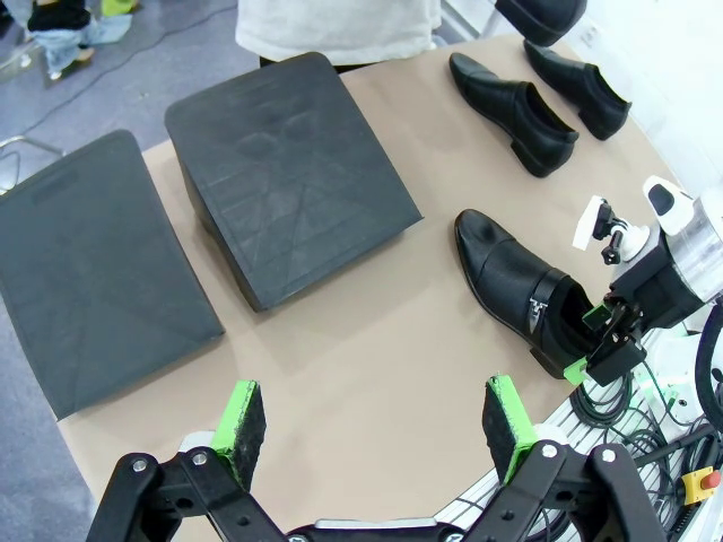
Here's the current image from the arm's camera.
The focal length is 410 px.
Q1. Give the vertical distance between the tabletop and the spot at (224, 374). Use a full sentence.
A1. Relative to the tabletop, the height of the spot at (224, 374) is 0.0 centimetres.

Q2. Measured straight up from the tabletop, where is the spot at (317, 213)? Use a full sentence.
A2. Relative to the tabletop, the height of the spot at (317, 213) is 7.3 centimetres.

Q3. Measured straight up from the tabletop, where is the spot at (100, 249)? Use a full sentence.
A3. Measured up from the tabletop, the spot at (100, 249) is at 9.5 centimetres.

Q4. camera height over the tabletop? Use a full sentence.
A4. The camera is 46.6 centimetres above the tabletop.

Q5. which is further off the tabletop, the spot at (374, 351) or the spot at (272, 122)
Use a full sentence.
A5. Of the spot at (374, 351) and the spot at (272, 122), the spot at (272, 122) is higher.

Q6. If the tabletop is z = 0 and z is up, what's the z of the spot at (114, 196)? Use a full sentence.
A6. The spot at (114, 196) is 10.7 centimetres above the tabletop.

